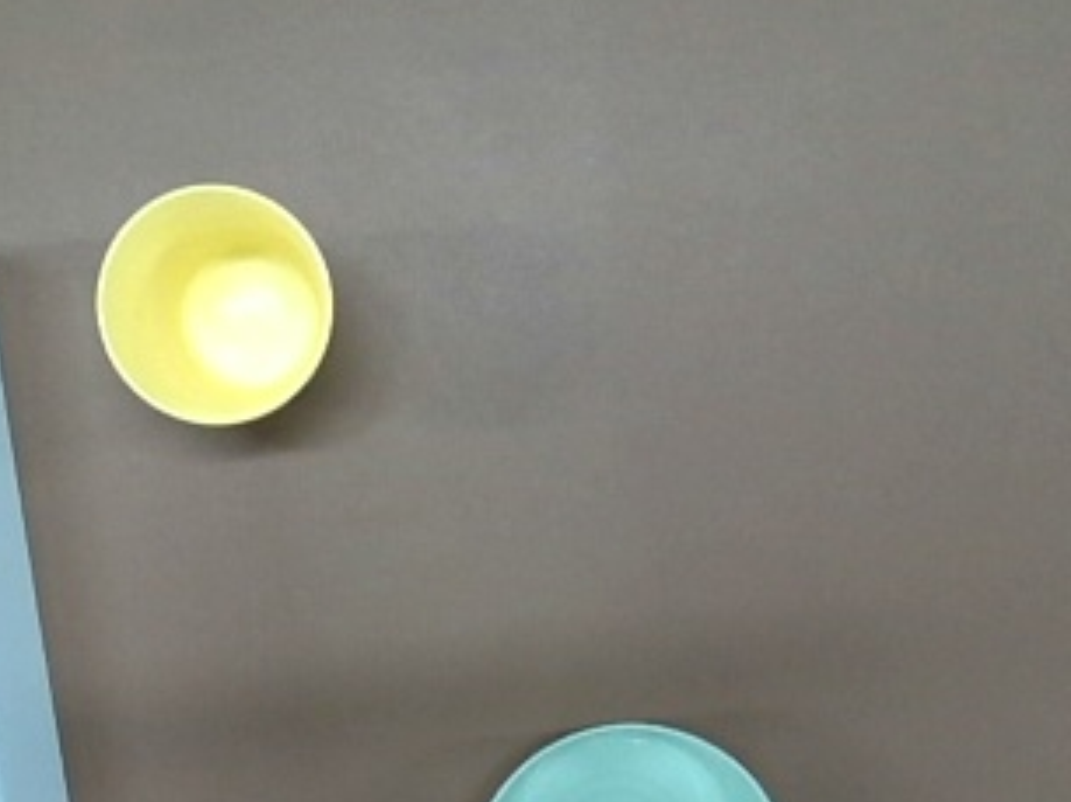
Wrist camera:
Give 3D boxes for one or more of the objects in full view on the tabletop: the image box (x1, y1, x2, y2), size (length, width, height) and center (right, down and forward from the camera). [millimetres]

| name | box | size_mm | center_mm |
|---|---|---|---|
| yellow cup | [98, 186, 332, 427] | [82, 78, 37] | [-116, -34, 501] |

